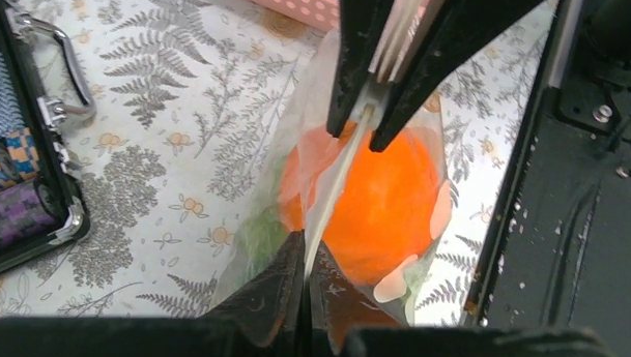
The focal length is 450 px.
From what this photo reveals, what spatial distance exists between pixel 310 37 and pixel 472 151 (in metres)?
0.181

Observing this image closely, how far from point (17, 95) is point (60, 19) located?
10.8cm

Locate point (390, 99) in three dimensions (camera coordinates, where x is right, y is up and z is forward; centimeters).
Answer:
(2.1, 2.2, 12.7)

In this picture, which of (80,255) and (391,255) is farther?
(80,255)

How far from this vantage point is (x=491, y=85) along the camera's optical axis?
0.408 m

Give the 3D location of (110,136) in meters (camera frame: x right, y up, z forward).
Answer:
(-0.177, 0.036, 0.382)

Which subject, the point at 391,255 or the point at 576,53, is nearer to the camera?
the point at 391,255

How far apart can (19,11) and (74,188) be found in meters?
0.203

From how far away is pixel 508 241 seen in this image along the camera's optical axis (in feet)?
1.174

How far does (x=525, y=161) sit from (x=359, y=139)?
0.300m

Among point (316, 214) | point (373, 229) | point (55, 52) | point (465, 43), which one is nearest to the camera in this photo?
point (465, 43)

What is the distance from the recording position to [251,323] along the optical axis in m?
0.079

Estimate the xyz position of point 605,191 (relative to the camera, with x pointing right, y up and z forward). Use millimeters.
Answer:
(243, -11, 371)

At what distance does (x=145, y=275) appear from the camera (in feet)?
1.123

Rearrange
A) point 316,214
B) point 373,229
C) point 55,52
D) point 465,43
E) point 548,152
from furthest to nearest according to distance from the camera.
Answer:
point 55,52, point 548,152, point 373,229, point 316,214, point 465,43

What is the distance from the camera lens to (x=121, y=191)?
1.198 feet

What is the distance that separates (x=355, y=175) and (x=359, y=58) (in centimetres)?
6.8

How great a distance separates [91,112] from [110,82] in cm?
3.8

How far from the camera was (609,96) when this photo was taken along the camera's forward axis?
394mm

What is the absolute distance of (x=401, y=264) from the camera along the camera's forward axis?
0.192 meters

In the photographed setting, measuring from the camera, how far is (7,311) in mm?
330

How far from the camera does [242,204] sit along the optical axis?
36.4 centimetres

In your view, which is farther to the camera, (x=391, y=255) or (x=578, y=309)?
(x=578, y=309)
